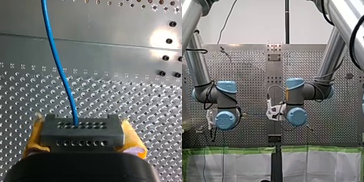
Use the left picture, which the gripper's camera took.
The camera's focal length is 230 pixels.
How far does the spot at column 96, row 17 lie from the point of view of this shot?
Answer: In this image, the depth of the spot at column 96, row 17 is roughly 0.41 meters.
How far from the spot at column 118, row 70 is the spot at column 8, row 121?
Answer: The estimated distance from the spot at column 118, row 70 to the spot at column 8, row 121 is 0.24 meters.
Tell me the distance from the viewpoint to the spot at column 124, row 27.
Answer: The camera sees the spot at column 124, row 27 at a depth of 0.42 meters.
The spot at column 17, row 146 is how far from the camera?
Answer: The camera sees the spot at column 17, row 146 at a depth of 0.48 meters.
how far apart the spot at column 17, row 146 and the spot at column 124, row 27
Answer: As the crow flies, the spot at column 17, row 146 to the spot at column 124, row 27 is 0.32 meters.
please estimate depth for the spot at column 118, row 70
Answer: The spot at column 118, row 70 sits 0.44 meters from the camera.
